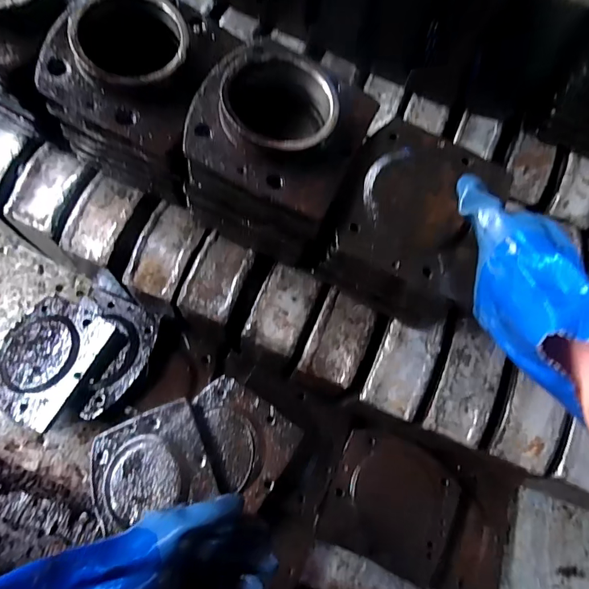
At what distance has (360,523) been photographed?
0.517 meters

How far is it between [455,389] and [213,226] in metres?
0.321

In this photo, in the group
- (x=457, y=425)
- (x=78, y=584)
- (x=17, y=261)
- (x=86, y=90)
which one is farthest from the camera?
(x=17, y=261)

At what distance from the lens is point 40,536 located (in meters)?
0.497

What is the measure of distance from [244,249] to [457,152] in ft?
0.801

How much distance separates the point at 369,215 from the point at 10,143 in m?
0.439

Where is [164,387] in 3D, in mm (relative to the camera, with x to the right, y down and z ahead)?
(-176, 126, 565)

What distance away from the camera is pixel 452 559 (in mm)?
522

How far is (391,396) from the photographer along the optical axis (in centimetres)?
44.8

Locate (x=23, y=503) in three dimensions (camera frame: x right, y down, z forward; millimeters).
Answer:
(-335, 259, 516)

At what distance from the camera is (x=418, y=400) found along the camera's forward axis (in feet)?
1.463

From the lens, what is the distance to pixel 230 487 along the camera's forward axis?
493mm

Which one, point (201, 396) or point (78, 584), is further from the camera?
point (201, 396)

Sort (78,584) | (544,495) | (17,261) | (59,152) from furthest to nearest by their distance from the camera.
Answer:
1. (17,261)
2. (544,495)
3. (59,152)
4. (78,584)

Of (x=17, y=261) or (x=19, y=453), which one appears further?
(x=17, y=261)

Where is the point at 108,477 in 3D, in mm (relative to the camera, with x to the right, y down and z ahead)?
(-225, 221, 505)

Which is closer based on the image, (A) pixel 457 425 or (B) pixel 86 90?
(B) pixel 86 90

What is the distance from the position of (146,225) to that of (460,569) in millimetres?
570

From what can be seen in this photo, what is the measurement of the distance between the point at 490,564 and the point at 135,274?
0.570m

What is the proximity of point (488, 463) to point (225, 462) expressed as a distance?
1.190ft

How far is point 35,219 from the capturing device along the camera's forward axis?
1.569ft

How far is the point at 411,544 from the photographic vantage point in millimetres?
514

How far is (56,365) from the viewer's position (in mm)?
545
